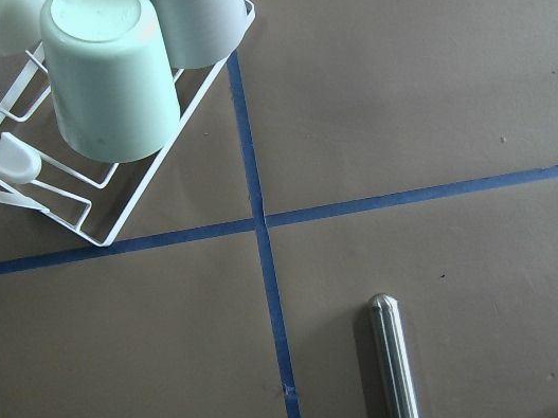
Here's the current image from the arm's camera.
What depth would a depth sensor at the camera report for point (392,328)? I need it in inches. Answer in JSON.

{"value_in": 14.6}

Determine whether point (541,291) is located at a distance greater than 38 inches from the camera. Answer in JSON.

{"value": false}

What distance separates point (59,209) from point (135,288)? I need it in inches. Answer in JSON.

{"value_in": 3.4}

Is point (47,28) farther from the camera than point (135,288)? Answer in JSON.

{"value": false}

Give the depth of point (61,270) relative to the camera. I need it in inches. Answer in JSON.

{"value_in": 15.3}

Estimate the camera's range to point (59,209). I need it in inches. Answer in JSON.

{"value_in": 15.4}

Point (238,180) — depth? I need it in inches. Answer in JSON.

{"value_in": 15.7}

